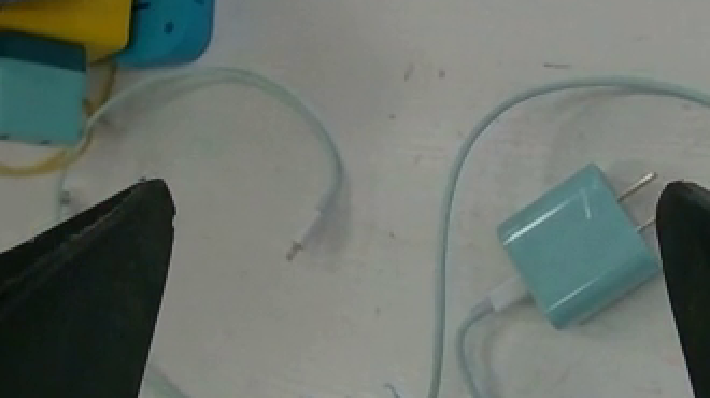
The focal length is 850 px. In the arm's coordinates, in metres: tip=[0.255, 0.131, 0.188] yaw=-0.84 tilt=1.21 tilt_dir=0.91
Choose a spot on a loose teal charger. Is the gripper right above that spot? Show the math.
Loose teal charger: at (575, 244)
Where the gripper would land: (605, 275)
Offset right in the picture ≈ -0.010 m
Offset up in the picture ≈ 0.010 m
Picture right, in the arm's axes = (cos(yaw), sin(yaw)) = (cos(-0.84), sin(-0.84)) = (0.667, -0.745)
Picture up, in the arm's axes = (-sin(yaw), cos(yaw)) = (0.745, 0.667)
Move = offset right × picture right + offset up × picture up = -0.010 × (0.667, -0.745) + 0.010 × (0.745, 0.667) = (0.001, 0.014) m
Target = tip + move = (0.255, 0.131) + (0.001, 0.014) = (0.256, 0.145) m
Distance to move = √(0.001² + 0.014²) = 0.014 m
Lined up (within 0.02 m)? 0.014 < 0.02, so yes
